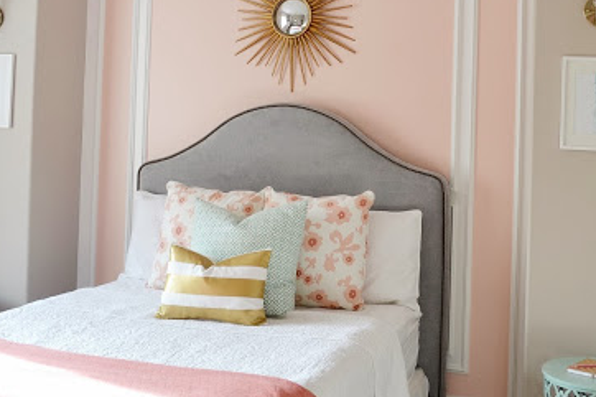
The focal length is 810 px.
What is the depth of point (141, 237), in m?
3.621
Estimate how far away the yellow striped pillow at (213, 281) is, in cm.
288.9
